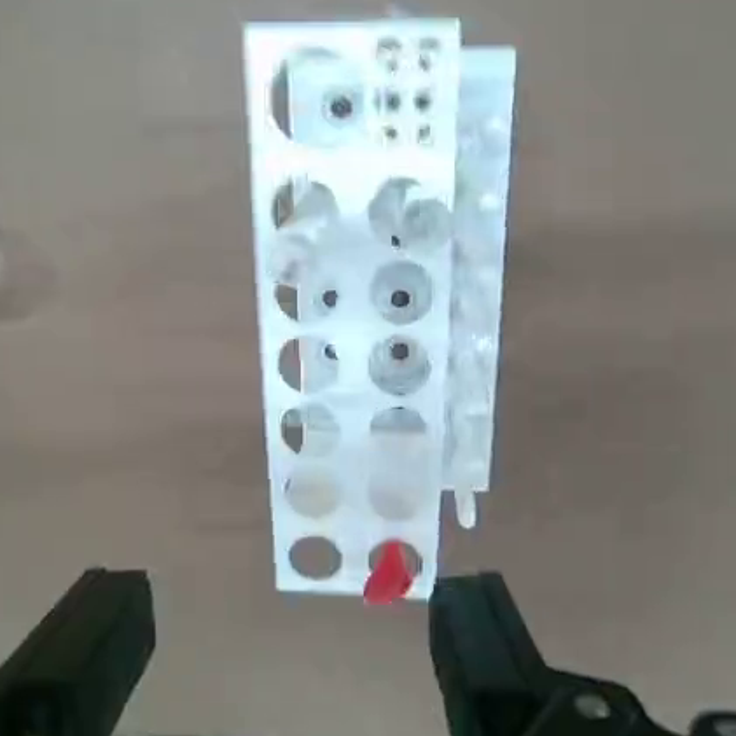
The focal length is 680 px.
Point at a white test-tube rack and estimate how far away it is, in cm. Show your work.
Position in the image: (361, 296)
Edge pixels: (379, 20), (379, 555)
Size in the image = 555 - 20 = 535 px
Physical size ≈ 19.9 cm
Distance from the camera = focal length × physical size / size in the image = 680 × 19.9 / 535 = 25.3 cm
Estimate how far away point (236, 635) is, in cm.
43.0
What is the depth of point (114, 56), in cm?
31.4
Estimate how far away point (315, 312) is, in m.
0.246
